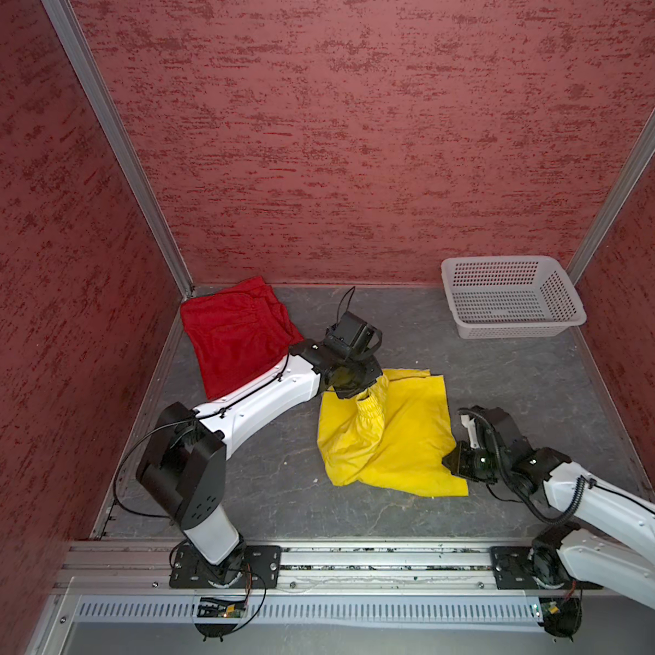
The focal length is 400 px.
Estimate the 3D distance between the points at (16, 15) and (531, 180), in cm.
106.8
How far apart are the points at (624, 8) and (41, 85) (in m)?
1.070
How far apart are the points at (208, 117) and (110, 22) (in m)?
0.217
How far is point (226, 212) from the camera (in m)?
1.066
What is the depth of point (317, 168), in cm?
96.6
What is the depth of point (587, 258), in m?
1.169
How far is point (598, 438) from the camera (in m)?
0.933
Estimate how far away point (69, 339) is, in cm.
76.8
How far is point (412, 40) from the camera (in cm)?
75.7
